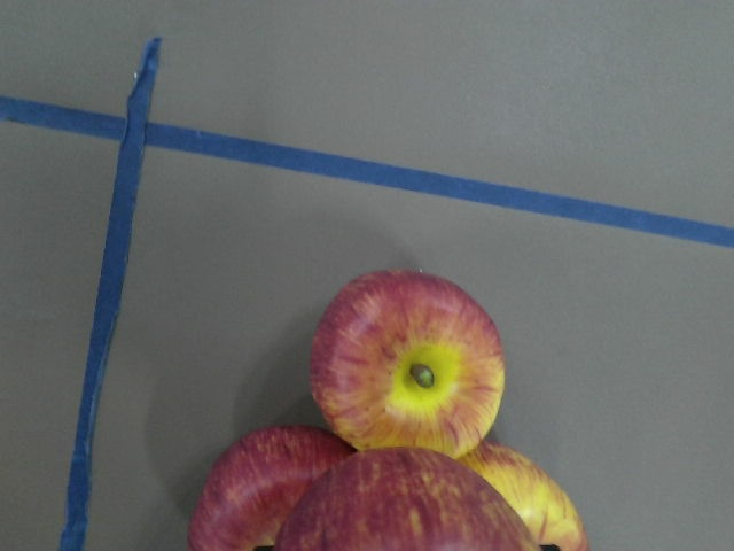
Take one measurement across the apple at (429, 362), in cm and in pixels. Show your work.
True size ≈ 6.5 cm
Edge pixels: (311, 354), (504, 368)
Size in the image = sqrt((504 - 311)^2 + (368 - 354)^2) = 194 px
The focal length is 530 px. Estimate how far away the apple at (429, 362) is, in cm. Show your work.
Depth = focal length * true size / size in the image = 530 * 6.5 / 194 = 17.8 cm
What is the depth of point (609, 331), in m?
0.244
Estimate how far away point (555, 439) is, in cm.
24.0
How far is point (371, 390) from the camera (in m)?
0.169
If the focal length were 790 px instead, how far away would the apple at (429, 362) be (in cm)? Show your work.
Depth = focal length * true size / size in the image = 790 * 6.5 / 194 = 26.5 cm
